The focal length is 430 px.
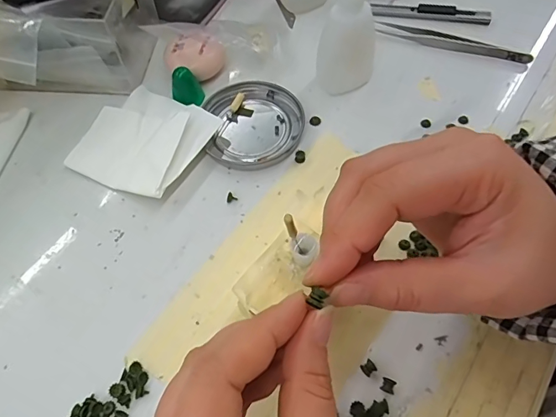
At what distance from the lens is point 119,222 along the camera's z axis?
0.947 ft

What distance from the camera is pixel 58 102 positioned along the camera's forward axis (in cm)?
34.4

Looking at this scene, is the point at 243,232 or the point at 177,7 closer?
the point at 243,232

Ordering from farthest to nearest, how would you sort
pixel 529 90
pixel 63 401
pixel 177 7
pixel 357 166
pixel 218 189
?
pixel 177 7 → pixel 529 90 → pixel 218 189 → pixel 63 401 → pixel 357 166

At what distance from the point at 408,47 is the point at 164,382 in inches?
12.39

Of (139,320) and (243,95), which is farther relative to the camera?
(243,95)

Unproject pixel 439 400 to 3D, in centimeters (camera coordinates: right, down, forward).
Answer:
(8.6, 10.2, 22.8)

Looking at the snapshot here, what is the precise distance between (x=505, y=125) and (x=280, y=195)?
0.176 metres

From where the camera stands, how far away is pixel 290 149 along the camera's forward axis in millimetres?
312

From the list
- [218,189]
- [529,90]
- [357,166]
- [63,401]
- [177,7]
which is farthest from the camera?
[177,7]

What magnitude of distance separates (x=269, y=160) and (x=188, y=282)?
0.342 ft

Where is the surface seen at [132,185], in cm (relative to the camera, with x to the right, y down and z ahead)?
(-10.0, -1.6, 29.3)

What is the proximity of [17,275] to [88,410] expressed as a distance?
0.104 meters

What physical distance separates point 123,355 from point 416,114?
0.262m

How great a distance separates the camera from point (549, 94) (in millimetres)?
328

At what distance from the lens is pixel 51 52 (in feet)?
1.036

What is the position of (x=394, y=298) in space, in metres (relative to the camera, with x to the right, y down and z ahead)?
(0.043, 0.033, 0.157)

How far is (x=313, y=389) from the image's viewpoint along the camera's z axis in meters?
0.142

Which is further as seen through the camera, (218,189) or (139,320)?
(218,189)

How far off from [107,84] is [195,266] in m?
0.173

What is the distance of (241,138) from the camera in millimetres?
319

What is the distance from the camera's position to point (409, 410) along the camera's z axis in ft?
0.742

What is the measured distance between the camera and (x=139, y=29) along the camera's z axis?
0.359 m
